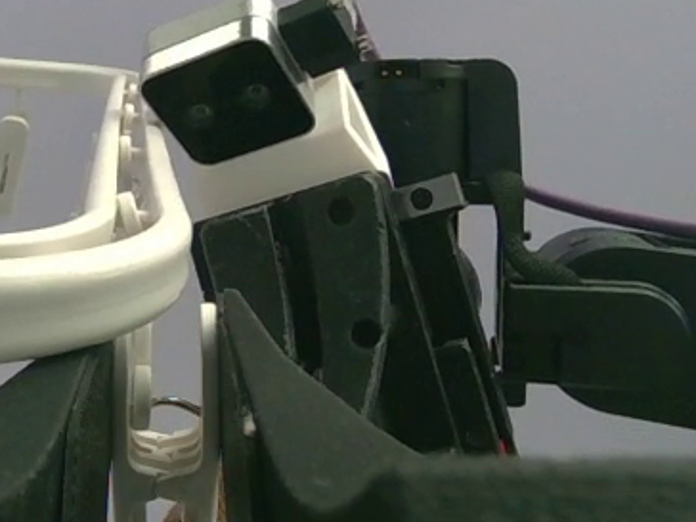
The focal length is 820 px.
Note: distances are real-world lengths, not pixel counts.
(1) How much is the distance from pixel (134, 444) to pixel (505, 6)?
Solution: 53.7 cm
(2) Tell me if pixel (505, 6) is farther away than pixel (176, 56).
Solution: yes
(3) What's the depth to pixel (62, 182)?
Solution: 59.9 cm
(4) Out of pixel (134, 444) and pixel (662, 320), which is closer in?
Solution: pixel (134, 444)
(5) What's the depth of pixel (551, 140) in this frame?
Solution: 61.6 cm
